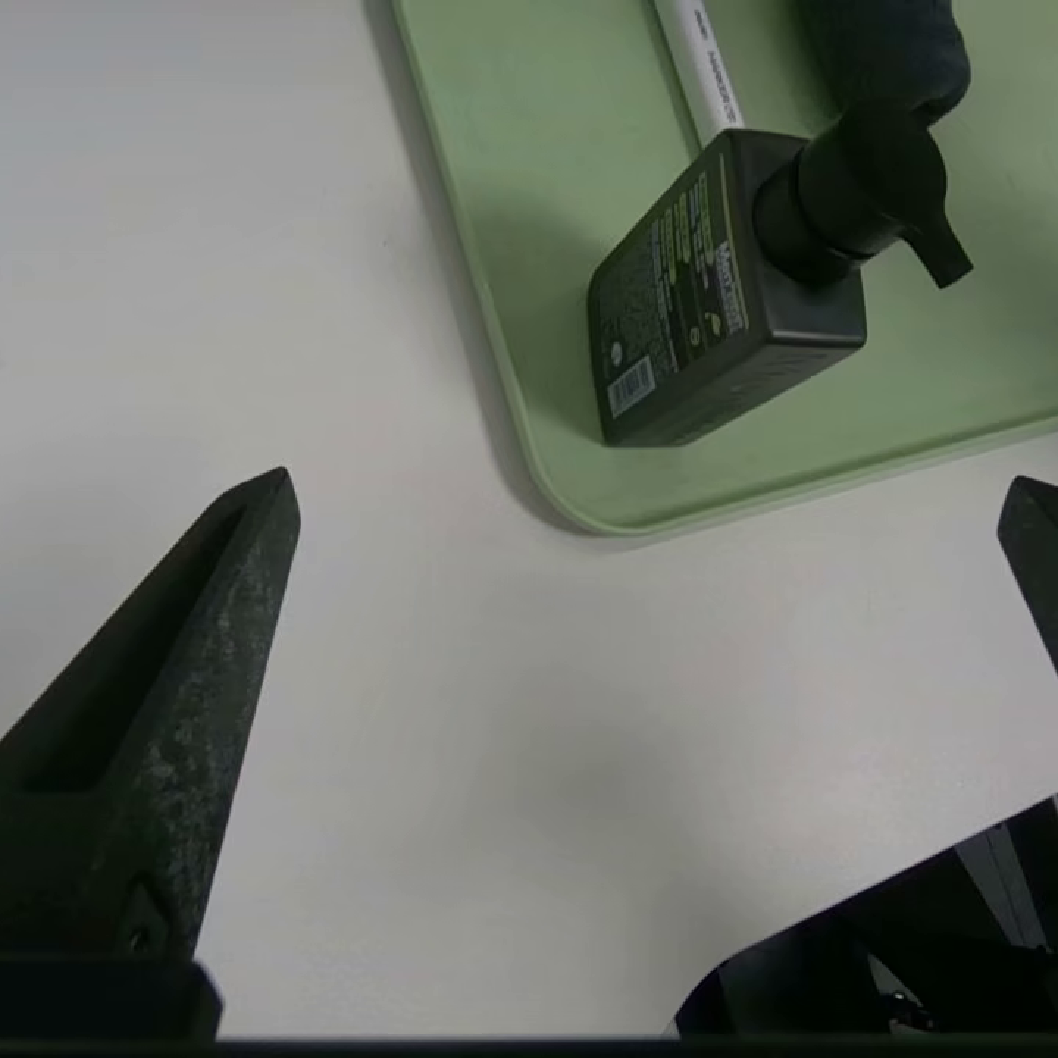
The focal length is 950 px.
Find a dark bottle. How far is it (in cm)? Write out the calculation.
Position in the image: (723, 288)
Edges: (697, 159), (814, 372)
Size in the image = √((814 - 697)² + (372 - 159)²) = 243 px
Physical size ≈ 6.6 cm
Depth = focal length · physical size / size in the image = 950 · 6.6 / 243 = 25.8 cm
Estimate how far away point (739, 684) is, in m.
0.33
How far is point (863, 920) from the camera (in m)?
0.43
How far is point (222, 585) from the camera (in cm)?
9.6
